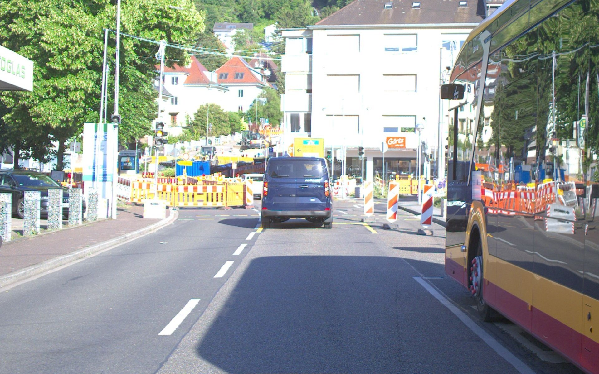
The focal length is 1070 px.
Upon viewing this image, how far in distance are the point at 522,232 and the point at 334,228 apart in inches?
780

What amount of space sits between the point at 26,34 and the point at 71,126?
901cm

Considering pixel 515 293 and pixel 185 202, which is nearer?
pixel 515 293

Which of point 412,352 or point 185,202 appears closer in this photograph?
point 412,352

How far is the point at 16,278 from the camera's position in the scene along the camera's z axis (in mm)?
15386

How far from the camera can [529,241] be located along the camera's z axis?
8768 millimetres

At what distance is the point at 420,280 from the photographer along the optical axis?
1548cm

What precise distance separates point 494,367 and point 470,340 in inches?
56.6

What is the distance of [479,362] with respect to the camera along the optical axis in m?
8.64

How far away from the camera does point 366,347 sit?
9.40m

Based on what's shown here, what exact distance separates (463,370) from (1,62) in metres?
18.7

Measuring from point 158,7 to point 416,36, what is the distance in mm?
36863

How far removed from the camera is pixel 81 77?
144 feet

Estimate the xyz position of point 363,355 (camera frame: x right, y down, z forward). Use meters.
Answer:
(0.57, 1.46, 9.10)

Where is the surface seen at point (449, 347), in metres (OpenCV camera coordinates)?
(1.33, 1.43, 9.36)

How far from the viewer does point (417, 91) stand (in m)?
78.4

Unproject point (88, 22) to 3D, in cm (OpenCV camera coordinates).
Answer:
(-839, -643, 4298)

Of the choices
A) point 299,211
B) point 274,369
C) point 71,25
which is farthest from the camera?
point 71,25

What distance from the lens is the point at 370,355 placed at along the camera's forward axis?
8932 millimetres

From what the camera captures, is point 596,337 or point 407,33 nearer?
point 596,337

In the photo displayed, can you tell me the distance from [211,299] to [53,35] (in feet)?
105

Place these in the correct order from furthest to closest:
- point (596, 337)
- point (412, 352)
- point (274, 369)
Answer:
point (412, 352) > point (274, 369) > point (596, 337)

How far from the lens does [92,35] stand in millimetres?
42883
